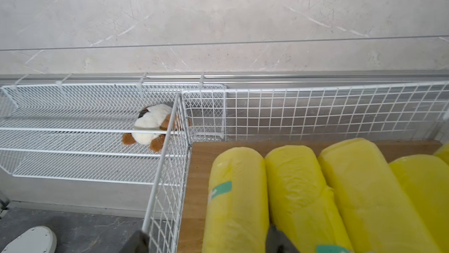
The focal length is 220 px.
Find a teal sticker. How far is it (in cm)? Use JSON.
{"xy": [223, 187], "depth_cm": 17.3}
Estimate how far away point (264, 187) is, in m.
0.177
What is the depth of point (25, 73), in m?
0.426
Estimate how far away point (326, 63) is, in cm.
35.3
